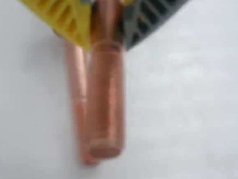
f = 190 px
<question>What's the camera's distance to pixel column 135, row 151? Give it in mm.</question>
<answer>223 millimeters, roughly.</answer>
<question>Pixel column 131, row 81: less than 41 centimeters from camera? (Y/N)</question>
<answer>Y</answer>
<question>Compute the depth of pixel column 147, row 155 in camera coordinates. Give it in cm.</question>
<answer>I'd estimate 22.4 centimeters.</answer>
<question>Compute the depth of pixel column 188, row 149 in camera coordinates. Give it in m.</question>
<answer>I'd estimate 0.223 meters.</answer>
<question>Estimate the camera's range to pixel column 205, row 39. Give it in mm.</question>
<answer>I'd say 181 millimeters.</answer>
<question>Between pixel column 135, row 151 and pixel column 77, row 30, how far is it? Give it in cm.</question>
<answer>About 17.1 centimeters.</answer>
